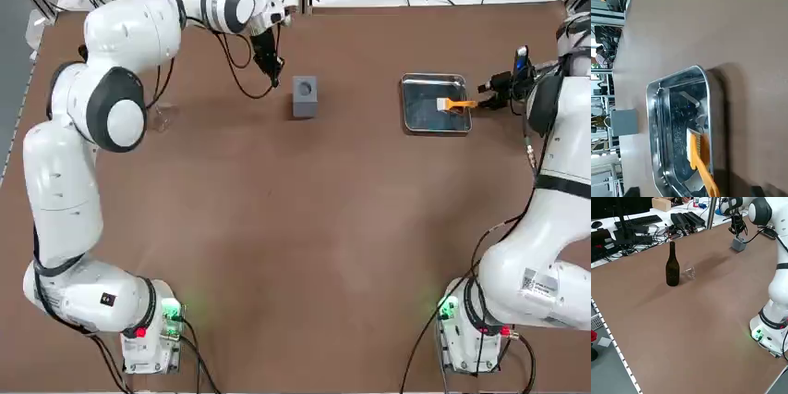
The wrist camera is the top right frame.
[INFO] fingers to the brush handle at <706, 174> forward along the gripper's axis (cm): 3.4
[INFO] lateral move to align with the brush handle at <706, 174> (cm): 0.7 to the right
